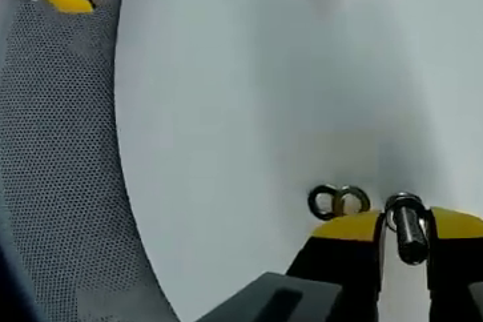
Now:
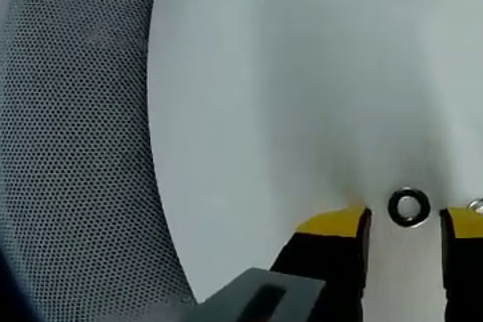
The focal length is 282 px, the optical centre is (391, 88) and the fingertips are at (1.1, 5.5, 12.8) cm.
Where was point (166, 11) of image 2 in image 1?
[128, 37]
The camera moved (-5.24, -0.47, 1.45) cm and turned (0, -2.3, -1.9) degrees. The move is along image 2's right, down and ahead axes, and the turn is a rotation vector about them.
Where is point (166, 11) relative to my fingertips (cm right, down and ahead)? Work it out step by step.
In image 1: (128, 37)
Lens distortion: too large to triangulate
Estimated depth ≈ 15.3 cm
Right of the camera ≈ -16.6 cm
Down from the camera ≈ -5.7 cm
Offset = (right, down, depth) - fingertips = (-16.6, -5.7, 15.3) - (1.1, 5.5, 12.8) = (-17.7, -11.2, 2.5) cm
Between the fingers? no
